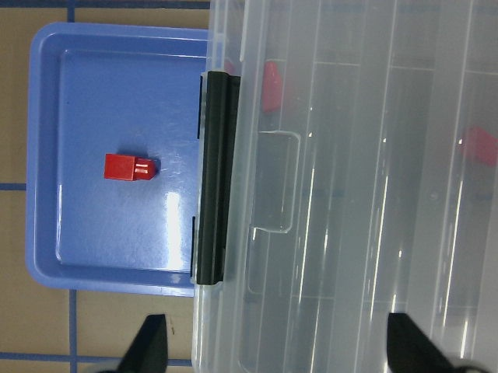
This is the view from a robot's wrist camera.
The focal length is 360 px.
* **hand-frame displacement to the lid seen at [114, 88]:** 0.19 m to the left, 0.15 m up, 0.32 m forward
